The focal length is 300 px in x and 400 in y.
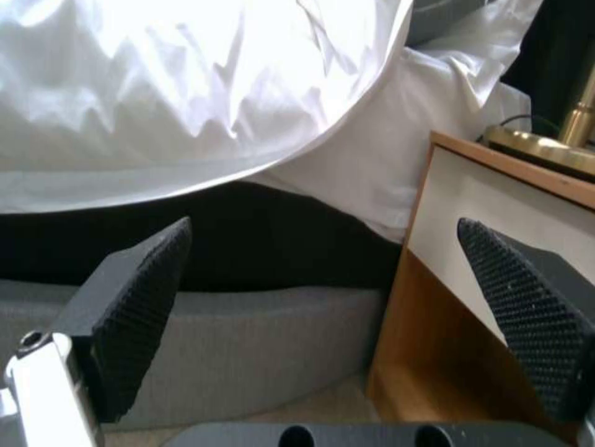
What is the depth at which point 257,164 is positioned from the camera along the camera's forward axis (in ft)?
1.003

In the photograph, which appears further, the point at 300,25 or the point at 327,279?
the point at 327,279

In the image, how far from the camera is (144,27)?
280 millimetres

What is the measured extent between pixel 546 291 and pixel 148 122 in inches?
12.12

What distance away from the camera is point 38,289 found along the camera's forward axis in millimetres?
340

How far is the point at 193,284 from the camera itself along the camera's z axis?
0.395 metres

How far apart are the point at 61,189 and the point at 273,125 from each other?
0.701ft

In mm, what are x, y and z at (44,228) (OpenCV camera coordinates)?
(-264, 4, 308)

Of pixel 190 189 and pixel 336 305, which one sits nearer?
pixel 190 189

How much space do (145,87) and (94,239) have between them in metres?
0.144

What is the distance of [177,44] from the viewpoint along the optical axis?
0.287 m

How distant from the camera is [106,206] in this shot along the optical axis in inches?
12.14

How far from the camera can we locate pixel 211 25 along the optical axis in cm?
29.5

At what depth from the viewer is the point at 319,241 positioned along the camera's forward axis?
42.0 centimetres

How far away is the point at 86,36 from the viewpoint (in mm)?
267

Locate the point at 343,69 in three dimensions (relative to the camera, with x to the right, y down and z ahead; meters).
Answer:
(0.043, -0.116, 0.304)

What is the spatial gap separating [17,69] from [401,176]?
414mm

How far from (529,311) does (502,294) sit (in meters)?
0.011

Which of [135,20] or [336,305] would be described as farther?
[336,305]

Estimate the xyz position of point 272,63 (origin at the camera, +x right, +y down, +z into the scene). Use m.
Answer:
(-0.027, -0.119, 0.299)
